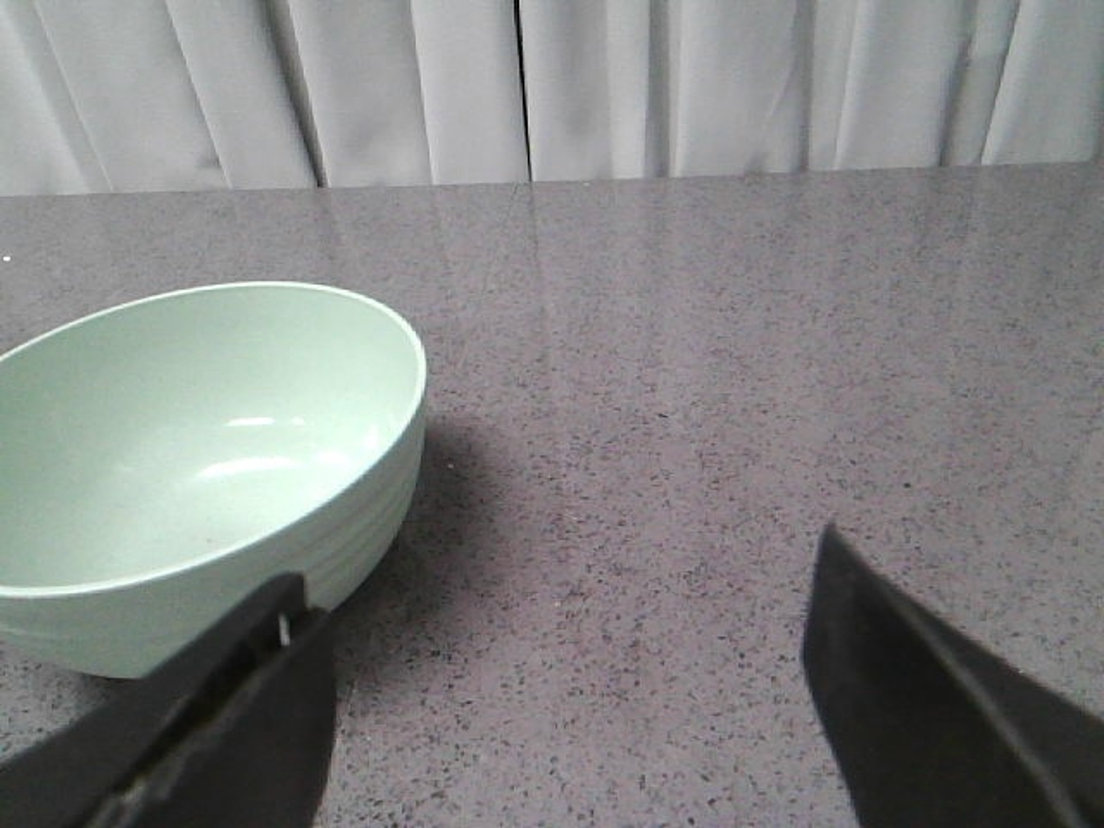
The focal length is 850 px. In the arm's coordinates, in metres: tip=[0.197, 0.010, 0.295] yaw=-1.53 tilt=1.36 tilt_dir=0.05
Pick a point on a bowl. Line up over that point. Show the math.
Bowl: at (190, 433)
Spot straight below the gripper: below the image
Gap right in the image ≈ -0.192 m
Gap up in the image ≈ 0.264 m
Image right, in the arm's axes = (cos(yaw), sin(yaw)) = (cos(-1.53), sin(-1.53)) = (0.041, -0.999)
Image up, in the arm's axes = (-sin(yaw), cos(yaw)) = (0.999, 0.041)
Move = gap right * image right + gap up * image up = -0.192 * (0.041, -0.999) + 0.264 * (0.999, 0.041) = (0.256, 0.203) m
Goal = tip + move = (0.197, 0.010) + (0.256, 0.203) = (0.453, 0.213) m
Length of the move = sqrt(0.256^2 + 0.203^2) = 0.327 m
Lined up before moving (within 0.02 m)? 0.327 >= 0.02, so no
